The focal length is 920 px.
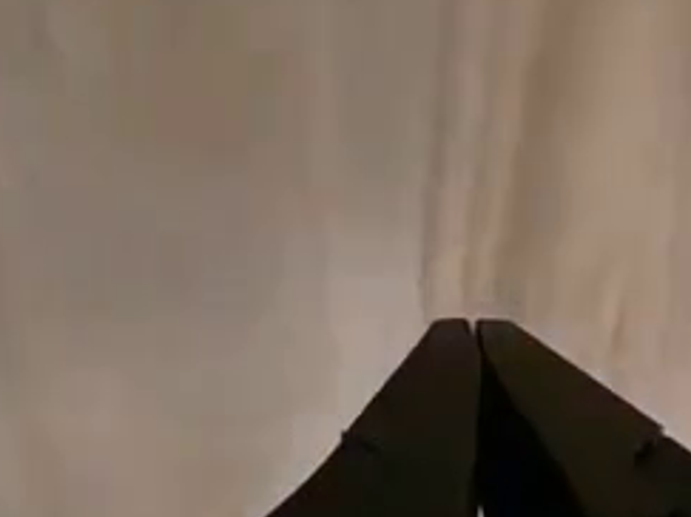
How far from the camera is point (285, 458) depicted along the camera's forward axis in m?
0.138

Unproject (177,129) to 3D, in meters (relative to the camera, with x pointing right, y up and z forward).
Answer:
(-0.018, 0.014, 0.102)

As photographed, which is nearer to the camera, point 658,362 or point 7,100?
point 7,100

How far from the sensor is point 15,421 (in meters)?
0.120

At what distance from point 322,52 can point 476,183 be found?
0.028 m

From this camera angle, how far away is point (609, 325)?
0.138m

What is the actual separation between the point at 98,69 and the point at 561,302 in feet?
0.237

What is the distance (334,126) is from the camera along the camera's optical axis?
0.352 ft

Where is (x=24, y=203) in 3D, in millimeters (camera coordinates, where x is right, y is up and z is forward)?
(-35, 6, 102)

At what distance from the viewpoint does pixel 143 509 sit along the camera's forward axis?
0.446 feet

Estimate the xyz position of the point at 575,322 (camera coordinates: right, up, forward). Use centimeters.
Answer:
(3.4, -0.9, 13.5)

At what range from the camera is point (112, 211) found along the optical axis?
0.106m

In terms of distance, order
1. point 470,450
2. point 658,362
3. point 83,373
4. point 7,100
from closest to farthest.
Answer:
point 470,450, point 7,100, point 83,373, point 658,362

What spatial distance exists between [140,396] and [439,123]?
0.172 feet

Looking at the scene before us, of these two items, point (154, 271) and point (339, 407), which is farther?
point (339, 407)

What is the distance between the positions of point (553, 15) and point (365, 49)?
0.075 ft

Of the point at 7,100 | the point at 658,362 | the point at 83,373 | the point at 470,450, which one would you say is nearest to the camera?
the point at 470,450

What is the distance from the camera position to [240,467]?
136 millimetres

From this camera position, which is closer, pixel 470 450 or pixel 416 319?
pixel 470 450

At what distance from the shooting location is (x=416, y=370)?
9.1 centimetres

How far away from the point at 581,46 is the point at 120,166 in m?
0.056

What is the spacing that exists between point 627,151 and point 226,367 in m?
0.060

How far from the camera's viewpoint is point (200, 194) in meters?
0.108
